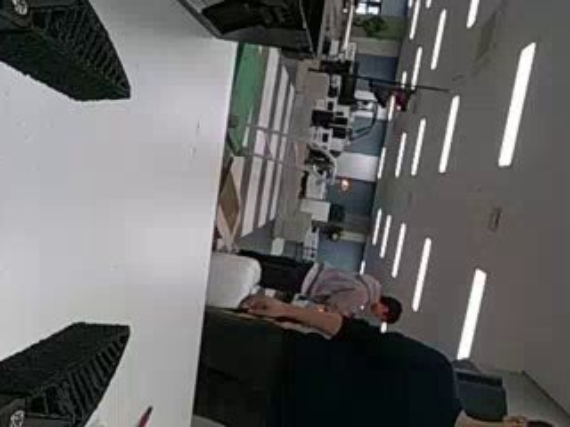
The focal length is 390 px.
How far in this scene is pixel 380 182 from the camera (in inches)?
314.53

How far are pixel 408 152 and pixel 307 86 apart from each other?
261.2cm

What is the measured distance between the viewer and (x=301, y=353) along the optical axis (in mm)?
1193

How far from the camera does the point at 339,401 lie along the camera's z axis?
3.687 ft

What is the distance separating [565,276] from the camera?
2.85 metres

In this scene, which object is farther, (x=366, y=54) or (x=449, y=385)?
(x=366, y=54)

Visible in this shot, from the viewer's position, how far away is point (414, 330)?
6.48 metres

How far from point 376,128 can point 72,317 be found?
835.1 centimetres

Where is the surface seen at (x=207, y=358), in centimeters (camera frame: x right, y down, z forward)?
(-24.2, 45.2, 119.6)

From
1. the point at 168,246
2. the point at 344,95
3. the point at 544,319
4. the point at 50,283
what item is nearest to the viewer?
the point at 50,283

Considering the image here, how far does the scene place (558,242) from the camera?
3.01 metres

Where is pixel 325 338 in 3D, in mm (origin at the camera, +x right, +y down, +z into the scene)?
(129, 405, 1251)

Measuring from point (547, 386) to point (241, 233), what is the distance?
311.7 centimetres

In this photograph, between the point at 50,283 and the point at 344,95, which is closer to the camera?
the point at 50,283

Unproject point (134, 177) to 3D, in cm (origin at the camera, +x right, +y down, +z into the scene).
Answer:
(-15.8, -3.8, 39.9)

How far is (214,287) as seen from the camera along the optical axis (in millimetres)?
2565

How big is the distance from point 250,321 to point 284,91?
4850 millimetres

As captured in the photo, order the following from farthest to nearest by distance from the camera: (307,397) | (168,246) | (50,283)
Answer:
(307,397), (168,246), (50,283)

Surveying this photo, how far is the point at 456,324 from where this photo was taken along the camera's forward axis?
471.1 centimetres

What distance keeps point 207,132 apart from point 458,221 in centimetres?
543.7

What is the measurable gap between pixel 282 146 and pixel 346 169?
2.33 meters

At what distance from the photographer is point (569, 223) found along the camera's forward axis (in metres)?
2.93

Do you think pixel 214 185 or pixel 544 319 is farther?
pixel 544 319
